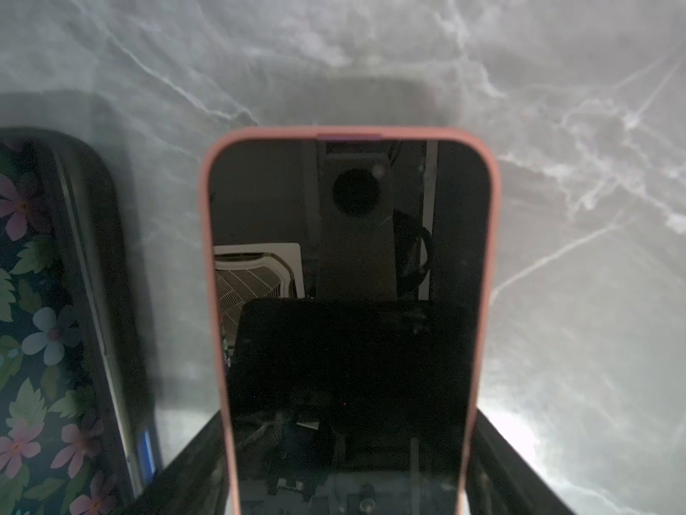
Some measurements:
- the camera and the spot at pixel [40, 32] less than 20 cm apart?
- yes
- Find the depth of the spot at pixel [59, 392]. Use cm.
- It's about 9.9 cm away.
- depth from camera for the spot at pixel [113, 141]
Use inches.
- Roughly 3.6 in from the viewpoint.
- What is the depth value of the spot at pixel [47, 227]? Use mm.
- Depth: 90 mm.
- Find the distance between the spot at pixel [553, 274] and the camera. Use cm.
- That's 8.8 cm.
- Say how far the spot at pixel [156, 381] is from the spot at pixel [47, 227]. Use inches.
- Looks like 2.2 in.
